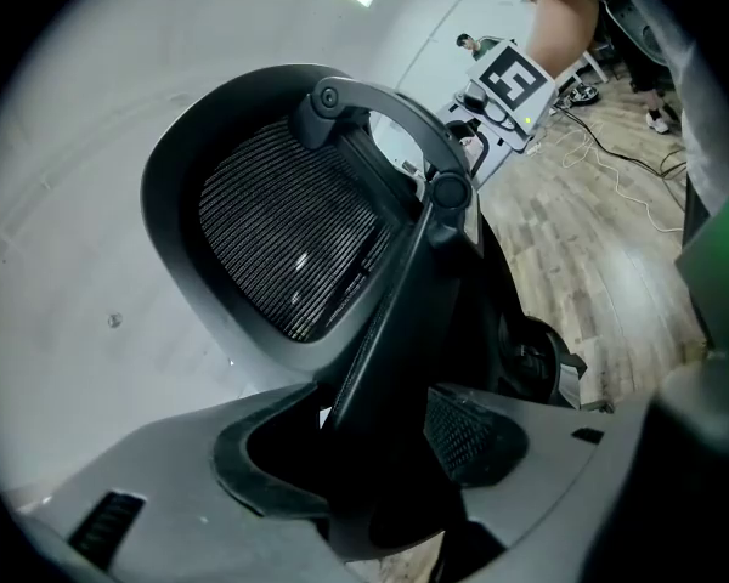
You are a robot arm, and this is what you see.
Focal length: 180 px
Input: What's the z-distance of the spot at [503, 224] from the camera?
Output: I'd estimate 202.9 centimeters.
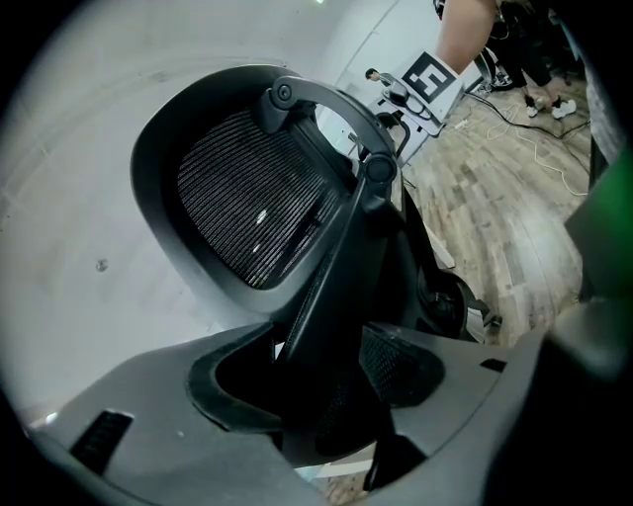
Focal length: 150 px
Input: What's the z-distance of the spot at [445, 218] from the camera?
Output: I'd estimate 148.0 centimeters.
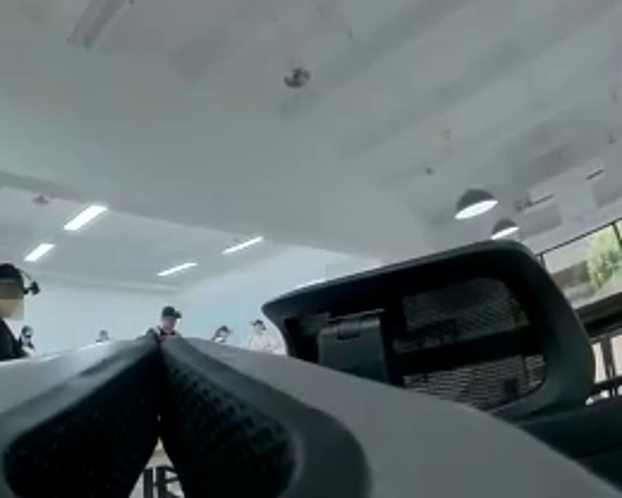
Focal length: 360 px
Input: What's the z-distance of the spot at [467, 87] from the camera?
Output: I'd estimate 458.9 centimeters.
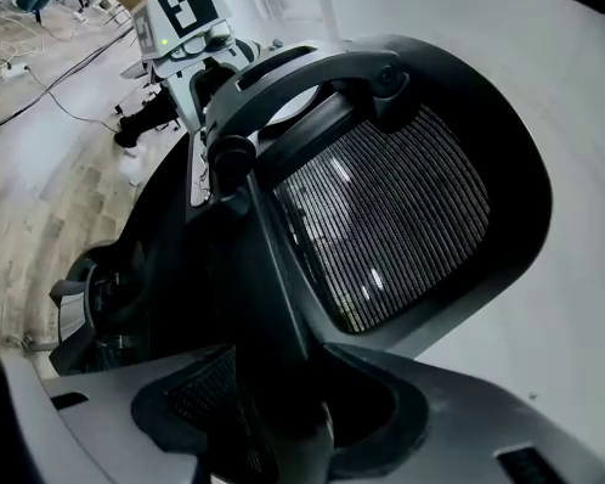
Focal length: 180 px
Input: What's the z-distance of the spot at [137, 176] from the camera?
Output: I'd estimate 140.2 centimeters.
